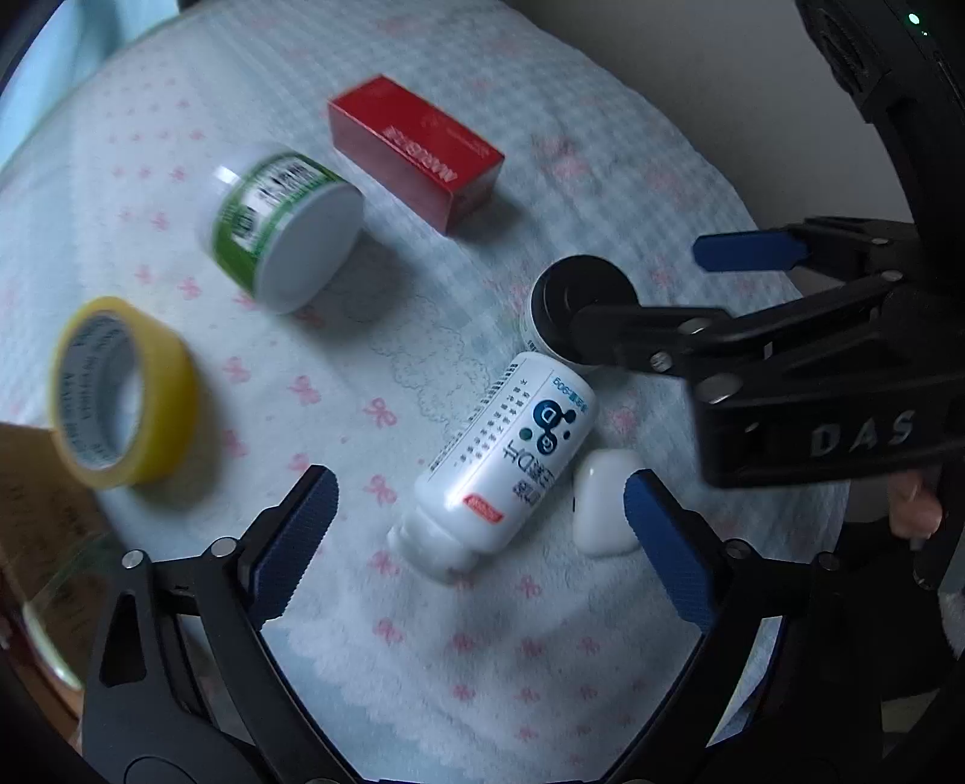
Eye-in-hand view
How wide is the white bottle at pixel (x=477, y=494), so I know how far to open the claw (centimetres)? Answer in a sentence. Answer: The white bottle at pixel (x=477, y=494) is roughly 4.4 cm across.
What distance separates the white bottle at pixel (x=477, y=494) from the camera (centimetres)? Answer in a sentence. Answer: The depth at the white bottle at pixel (x=477, y=494) is 13.6 cm.
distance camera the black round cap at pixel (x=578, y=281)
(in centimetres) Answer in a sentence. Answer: In camera coordinates, the black round cap at pixel (x=578, y=281) has a depth of 16.4 cm.
